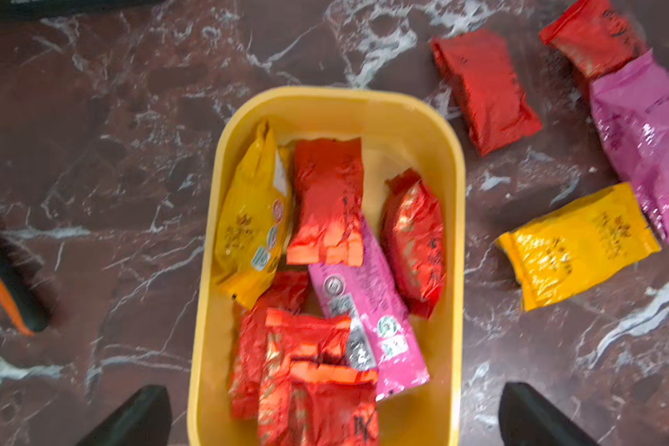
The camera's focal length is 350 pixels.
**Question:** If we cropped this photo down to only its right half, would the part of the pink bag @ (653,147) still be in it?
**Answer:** Yes.

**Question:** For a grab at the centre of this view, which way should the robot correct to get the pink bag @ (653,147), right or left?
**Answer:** Right.

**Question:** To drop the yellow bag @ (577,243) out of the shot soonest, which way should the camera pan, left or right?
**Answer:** Left.

